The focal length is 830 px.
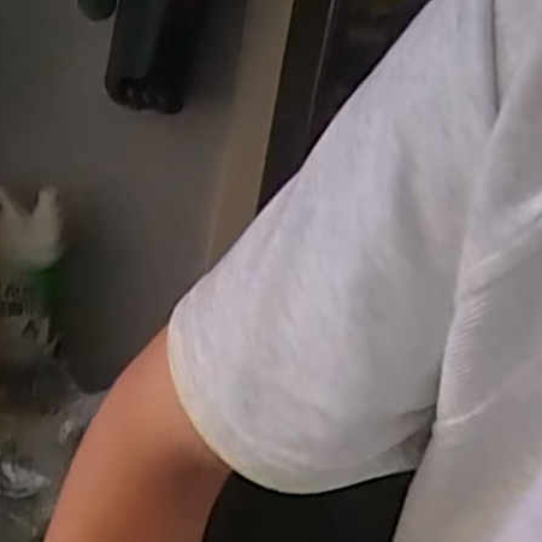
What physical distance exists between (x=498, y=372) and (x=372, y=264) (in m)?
0.05

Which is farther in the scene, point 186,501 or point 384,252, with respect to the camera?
point 186,501

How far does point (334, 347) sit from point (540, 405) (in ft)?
0.23

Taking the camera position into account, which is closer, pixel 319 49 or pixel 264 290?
pixel 264 290

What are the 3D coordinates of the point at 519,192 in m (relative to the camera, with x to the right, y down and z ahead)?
(0.068, -0.022, 0.237)

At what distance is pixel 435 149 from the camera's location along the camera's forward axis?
0.842 feet

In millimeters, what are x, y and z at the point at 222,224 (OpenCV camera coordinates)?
(-67, -63, 1135)

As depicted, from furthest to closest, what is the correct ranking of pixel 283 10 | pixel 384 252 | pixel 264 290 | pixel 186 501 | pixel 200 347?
1. pixel 283 10
2. pixel 186 501
3. pixel 200 347
4. pixel 264 290
5. pixel 384 252

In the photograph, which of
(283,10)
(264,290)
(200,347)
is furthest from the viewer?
(283,10)

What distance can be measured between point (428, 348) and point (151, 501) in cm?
16.4

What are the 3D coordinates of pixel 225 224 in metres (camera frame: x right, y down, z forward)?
(-0.063, -0.064, 1.139)

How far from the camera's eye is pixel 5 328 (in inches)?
39.29

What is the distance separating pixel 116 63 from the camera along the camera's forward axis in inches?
36.26

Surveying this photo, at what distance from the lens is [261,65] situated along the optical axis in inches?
39.64

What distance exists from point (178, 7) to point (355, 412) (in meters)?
0.69

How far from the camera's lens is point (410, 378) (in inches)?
11.87

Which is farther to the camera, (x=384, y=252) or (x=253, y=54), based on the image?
(x=253, y=54)

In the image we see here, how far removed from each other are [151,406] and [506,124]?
230 mm

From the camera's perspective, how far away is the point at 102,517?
37.7 cm

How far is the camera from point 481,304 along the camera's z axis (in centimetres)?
25.6

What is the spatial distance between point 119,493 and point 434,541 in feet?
0.47

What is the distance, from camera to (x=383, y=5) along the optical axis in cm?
115.1

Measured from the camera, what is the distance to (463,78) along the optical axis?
0.25 m
